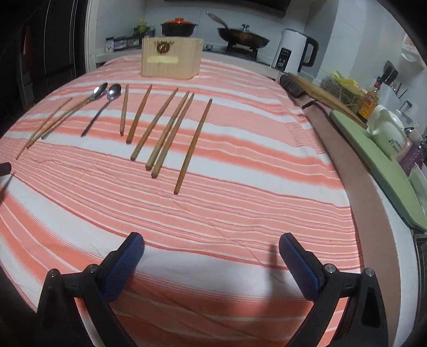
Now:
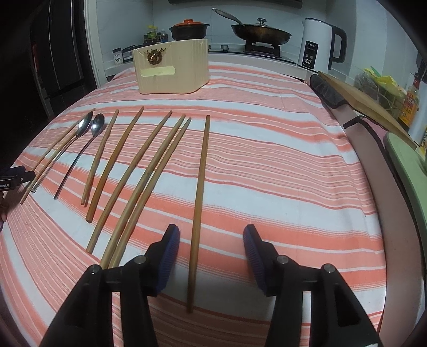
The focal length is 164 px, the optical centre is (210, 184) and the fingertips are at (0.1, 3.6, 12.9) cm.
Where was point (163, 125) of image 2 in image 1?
[174, 95]
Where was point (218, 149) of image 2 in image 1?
[216, 112]
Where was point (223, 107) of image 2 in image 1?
[215, 90]
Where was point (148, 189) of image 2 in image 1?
[177, 125]
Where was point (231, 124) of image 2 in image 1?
[223, 99]
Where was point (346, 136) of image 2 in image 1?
[304, 115]
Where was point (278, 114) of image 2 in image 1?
[254, 98]
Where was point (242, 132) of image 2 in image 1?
[231, 104]
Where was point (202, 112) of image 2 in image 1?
[200, 91]
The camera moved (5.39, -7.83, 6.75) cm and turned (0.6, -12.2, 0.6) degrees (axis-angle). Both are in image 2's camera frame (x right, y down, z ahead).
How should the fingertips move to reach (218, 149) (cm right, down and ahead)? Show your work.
In image 1: (216, 112)
Lens distortion: too large to triangulate
Depth by eye ~ 17.1 cm
Right of the camera = (x - centre x) * depth / focal length = (218 - 210) * 17.1 / 164 = 0.8 cm
Down from the camera = (y - centre y) * depth / focal length = (149 - 184) * 17.1 / 164 = -3.6 cm
Offset = (right, down, depth) - fingertips = (0.8, -3.6, 17.1) - (0.1, 3.6, 12.9) = (0.7, -7.2, 4.2) cm
If I closed now, would that point be between the fingertips? no
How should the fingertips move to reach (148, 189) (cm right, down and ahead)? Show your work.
In image 1: (177, 125)
Lens distortion: small
Corrected for the turn = (177, 125) rotated by (-0.6, 12.2, -0.6) degrees = (212, 128)
Parallax in x = 212 - 148 = 64 px
Pixels from centre = 212 - 210 = 2 px
Depth = (focal length * move right - pixels from centre * move ahead) / parallax = (164 * 5.39 - 2 * 6.75) / 64 = (883.96 - 13.5) / 64 = 870.46 / 64 = 13.6 cm
Right of the camera ~ -5.4 cm
Down from the camera ~ 0.4 cm
Offset = (right, down, depth) - fingertips = (-5.4, 0.4, 13.6) - (0.1, 3.6, 12.9) = (-5.5, -3.2, 0.7) cm
If I closed now, would that point be between the fingertips? no
